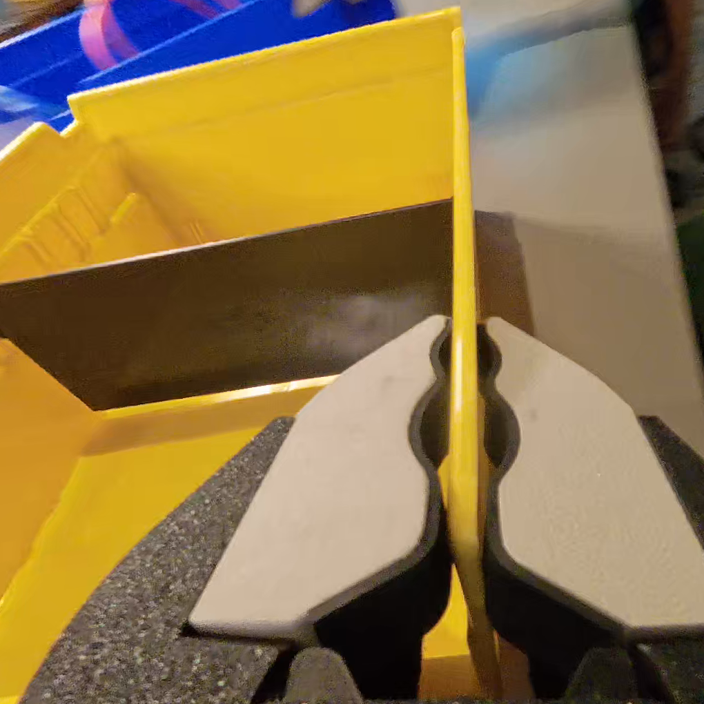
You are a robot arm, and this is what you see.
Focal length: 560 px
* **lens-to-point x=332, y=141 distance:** 314 millimetres.
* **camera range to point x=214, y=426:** 261 millimetres.
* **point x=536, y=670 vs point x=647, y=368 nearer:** Point x=536, y=670.
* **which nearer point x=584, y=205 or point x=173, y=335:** Point x=173, y=335.
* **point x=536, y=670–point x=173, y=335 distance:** 184 millimetres.
